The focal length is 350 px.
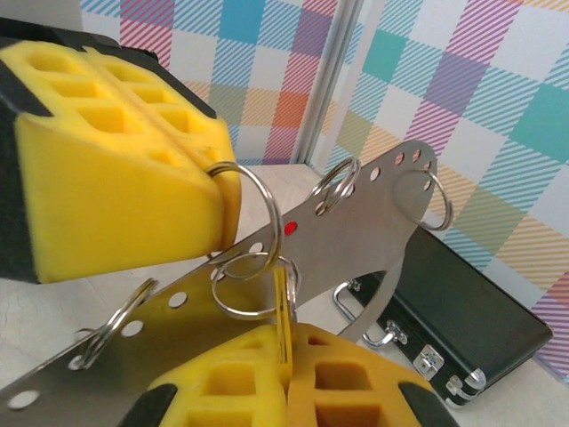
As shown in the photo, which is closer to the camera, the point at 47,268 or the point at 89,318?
the point at 47,268

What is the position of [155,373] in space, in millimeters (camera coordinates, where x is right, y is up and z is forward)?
(-42, -53, 115)

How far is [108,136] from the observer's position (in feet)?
0.214

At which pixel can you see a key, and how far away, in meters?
(284, 308), 0.080 meters

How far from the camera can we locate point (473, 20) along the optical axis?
1.890 feet

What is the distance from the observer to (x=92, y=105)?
72 millimetres

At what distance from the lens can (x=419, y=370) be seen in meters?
0.425

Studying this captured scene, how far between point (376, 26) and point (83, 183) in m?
0.810

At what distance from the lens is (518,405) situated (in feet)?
1.432

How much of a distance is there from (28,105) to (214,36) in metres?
0.683

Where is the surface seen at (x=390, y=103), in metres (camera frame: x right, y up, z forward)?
(0.230, 0.231, 0.724)

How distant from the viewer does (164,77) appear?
0.337ft

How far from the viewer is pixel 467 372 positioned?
378 millimetres

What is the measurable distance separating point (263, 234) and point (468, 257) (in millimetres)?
615

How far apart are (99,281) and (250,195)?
0.339 m

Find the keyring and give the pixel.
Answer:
(339,185)

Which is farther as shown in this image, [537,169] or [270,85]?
[270,85]

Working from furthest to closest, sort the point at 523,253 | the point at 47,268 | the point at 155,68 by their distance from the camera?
the point at 523,253
the point at 155,68
the point at 47,268

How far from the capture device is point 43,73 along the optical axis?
7.4 cm
